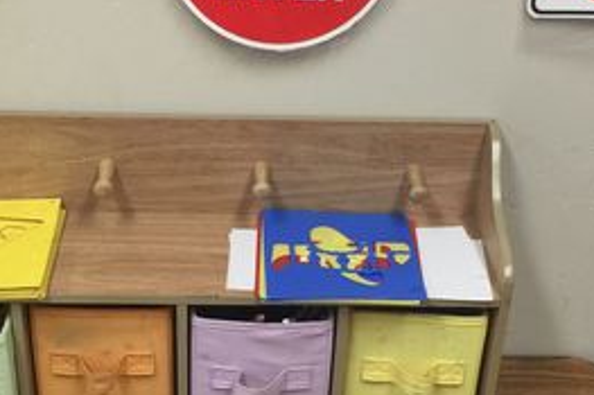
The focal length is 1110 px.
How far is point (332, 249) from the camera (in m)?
1.107
